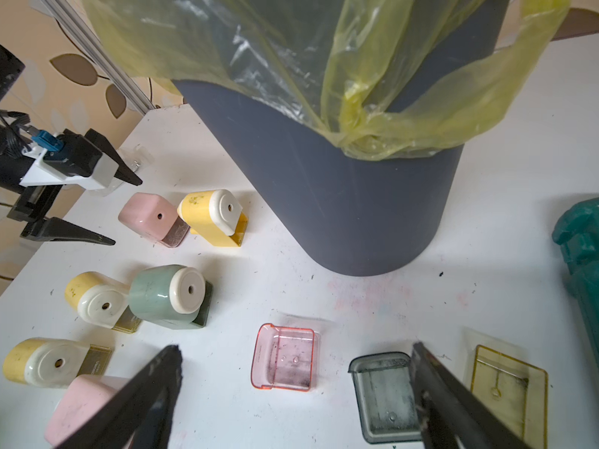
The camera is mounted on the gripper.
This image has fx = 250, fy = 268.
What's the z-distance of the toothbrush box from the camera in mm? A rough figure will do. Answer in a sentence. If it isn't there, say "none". none
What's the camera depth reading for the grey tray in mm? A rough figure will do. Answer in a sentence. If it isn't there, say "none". From the viewpoint of this photo, the grey tray is 235 mm away.
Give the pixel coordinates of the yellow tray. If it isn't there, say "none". 509,384
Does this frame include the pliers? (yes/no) No
